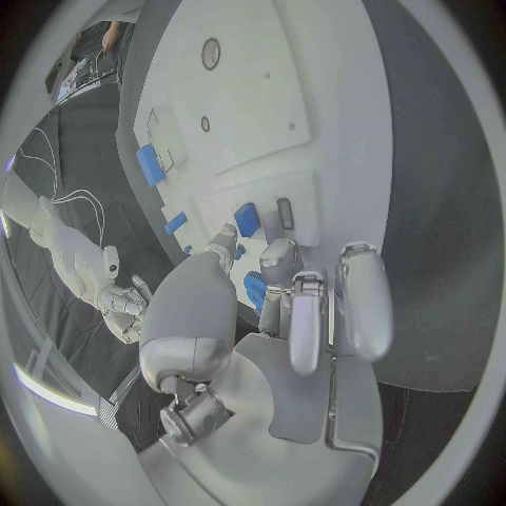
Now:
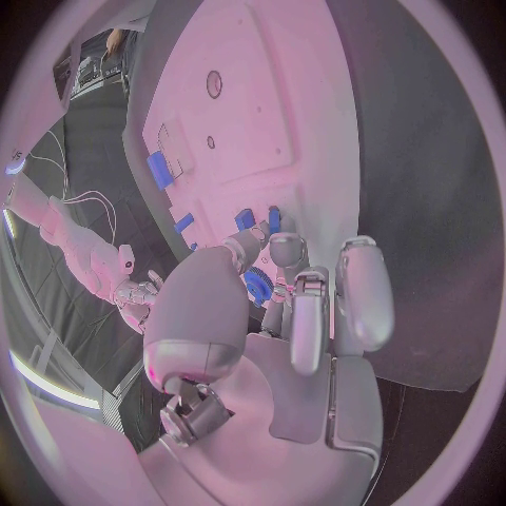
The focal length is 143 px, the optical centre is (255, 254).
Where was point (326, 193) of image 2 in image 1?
[350, 181]
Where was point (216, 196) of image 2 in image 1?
[212, 190]
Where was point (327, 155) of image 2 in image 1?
[353, 133]
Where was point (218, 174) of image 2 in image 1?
[214, 162]
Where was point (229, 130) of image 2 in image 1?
[228, 105]
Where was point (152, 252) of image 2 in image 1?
[146, 255]
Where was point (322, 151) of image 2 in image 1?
[347, 127]
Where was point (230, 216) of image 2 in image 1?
[228, 213]
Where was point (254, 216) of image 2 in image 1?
[257, 212]
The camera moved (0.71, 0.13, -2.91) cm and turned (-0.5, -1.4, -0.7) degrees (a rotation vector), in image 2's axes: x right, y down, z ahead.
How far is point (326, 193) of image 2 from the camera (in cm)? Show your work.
Match in image 1: (350, 181)
Lens distortion: too large to triangulate
Depth by eye ≈ 10.5 cm
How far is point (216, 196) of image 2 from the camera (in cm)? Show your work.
Match in image 1: (212, 190)
Lens distortion: too large to triangulate
Depth by eye ≈ 19.5 cm
